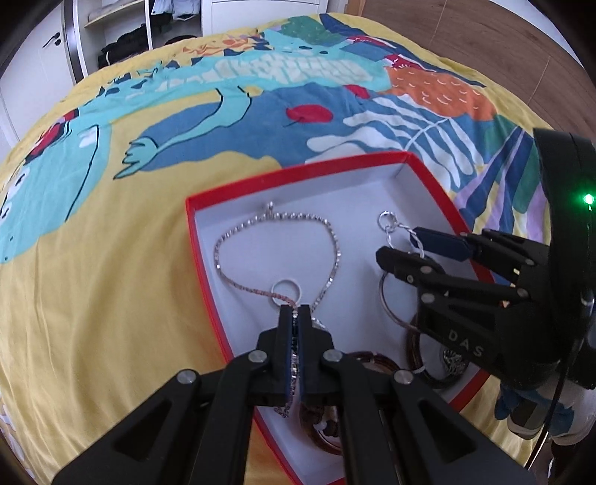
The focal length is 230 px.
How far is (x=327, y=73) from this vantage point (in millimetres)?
349

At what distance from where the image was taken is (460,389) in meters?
0.126

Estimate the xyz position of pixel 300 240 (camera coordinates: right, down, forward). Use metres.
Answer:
(0.004, -0.008, 0.170)

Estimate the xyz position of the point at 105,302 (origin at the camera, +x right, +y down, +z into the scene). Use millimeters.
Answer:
(-146, 39, 129)

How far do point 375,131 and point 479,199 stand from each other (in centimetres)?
16.2

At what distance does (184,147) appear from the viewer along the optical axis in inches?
8.20

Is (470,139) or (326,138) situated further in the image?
(470,139)

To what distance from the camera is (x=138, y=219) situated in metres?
0.162

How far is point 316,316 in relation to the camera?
0.488ft

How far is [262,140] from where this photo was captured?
0.220m

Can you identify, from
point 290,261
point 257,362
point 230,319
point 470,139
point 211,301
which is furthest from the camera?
point 470,139

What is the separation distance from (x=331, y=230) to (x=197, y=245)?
100 mm

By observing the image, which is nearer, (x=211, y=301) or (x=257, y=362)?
(x=257, y=362)

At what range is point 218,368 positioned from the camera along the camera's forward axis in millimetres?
125

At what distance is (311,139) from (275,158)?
0.059 m

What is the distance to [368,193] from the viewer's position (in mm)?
197

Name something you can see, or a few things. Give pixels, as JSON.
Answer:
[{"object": "silver chain necklace", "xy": [270, 215]}, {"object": "small plain ring", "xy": [284, 290]}, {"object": "twisted silver hoop earring", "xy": [388, 230]}]

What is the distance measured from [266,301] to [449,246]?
142 mm
